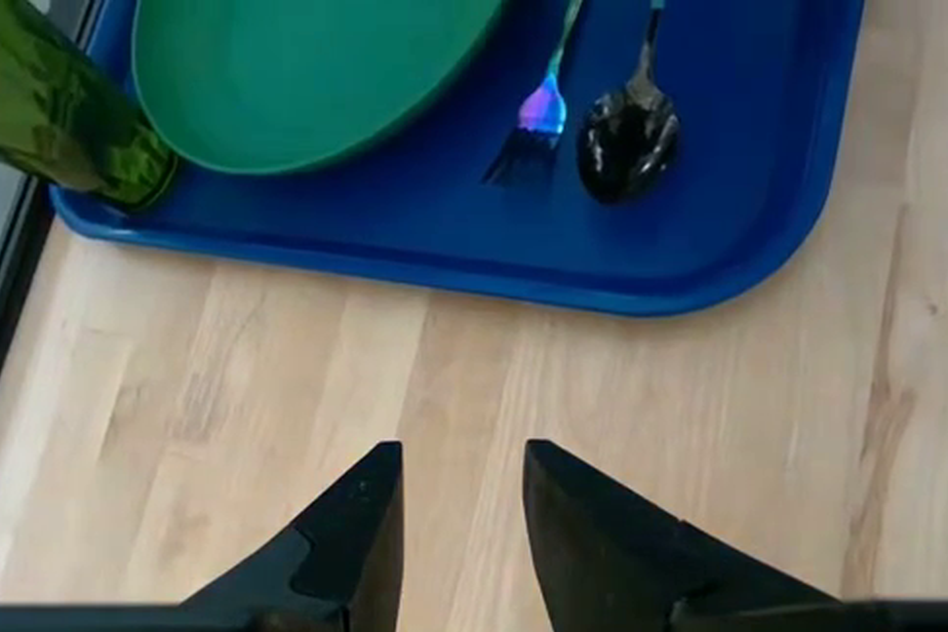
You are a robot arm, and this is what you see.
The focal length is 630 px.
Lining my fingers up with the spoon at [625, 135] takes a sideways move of 7.9 centimetres right.
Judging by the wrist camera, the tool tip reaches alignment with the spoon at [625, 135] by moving up.
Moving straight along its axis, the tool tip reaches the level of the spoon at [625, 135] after 18.6 centimetres.
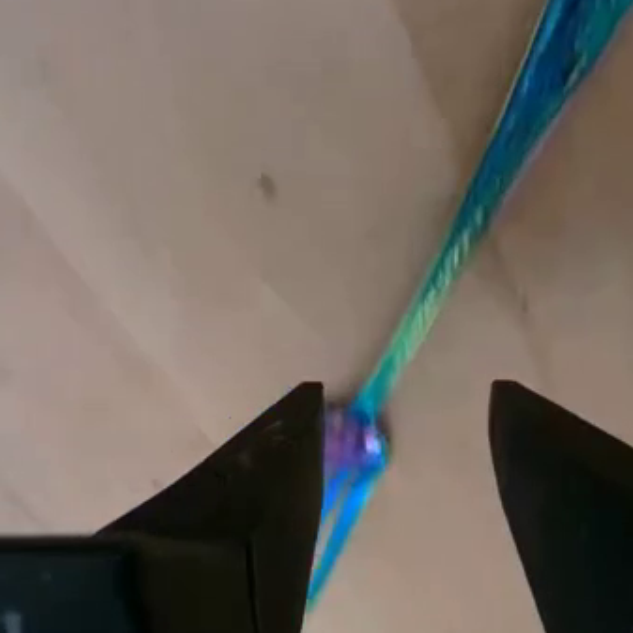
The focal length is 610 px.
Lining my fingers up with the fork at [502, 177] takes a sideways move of 1.6 centimetres right.
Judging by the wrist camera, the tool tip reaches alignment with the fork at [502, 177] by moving up.
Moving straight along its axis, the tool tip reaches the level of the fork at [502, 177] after 1.2 centimetres.
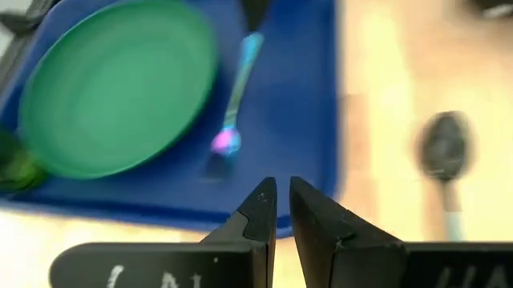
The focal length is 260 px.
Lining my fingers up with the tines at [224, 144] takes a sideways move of 4.9 centimetres left.
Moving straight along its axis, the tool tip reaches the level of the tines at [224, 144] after 17.7 centimetres.
